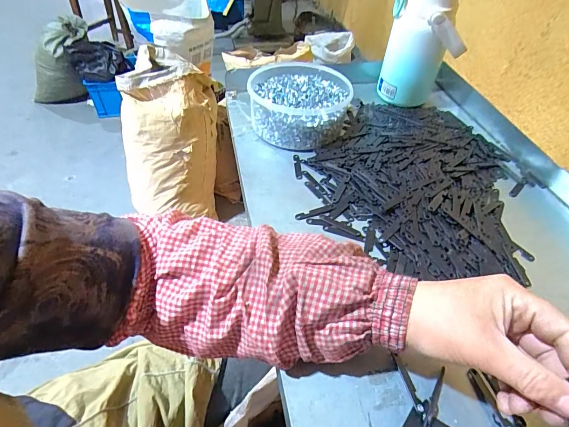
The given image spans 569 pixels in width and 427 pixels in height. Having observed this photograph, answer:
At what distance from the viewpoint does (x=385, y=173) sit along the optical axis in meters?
0.46

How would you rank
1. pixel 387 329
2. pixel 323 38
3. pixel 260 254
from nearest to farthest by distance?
pixel 387 329, pixel 260 254, pixel 323 38

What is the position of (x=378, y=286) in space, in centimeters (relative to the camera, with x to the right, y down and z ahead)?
(6.9, 5.4, 26.0)

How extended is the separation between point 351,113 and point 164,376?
0.50 metres

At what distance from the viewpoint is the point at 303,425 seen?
268 mm

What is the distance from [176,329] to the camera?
0.29 metres

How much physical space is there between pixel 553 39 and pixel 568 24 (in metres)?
0.07

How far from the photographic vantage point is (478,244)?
15.26 inches

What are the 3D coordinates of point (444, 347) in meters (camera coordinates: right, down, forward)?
(0.105, 0.088, 0.231)

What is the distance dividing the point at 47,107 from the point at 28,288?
227.4 cm

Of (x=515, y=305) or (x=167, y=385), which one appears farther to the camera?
(x=167, y=385)

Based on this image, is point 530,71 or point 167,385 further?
point 530,71

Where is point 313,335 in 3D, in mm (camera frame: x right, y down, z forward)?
(22, 91, 263)

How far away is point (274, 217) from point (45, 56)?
81.32 inches

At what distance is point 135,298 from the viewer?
272 millimetres

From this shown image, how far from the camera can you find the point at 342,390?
28.7 cm

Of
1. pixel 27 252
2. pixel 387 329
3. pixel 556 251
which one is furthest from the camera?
pixel 556 251

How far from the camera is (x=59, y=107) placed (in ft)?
6.62

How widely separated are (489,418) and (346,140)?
0.37 metres

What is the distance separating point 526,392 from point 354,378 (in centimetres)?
12.5

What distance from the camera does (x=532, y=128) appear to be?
132.2 cm

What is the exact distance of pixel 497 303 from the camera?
23.2cm

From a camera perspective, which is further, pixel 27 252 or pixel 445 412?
pixel 445 412
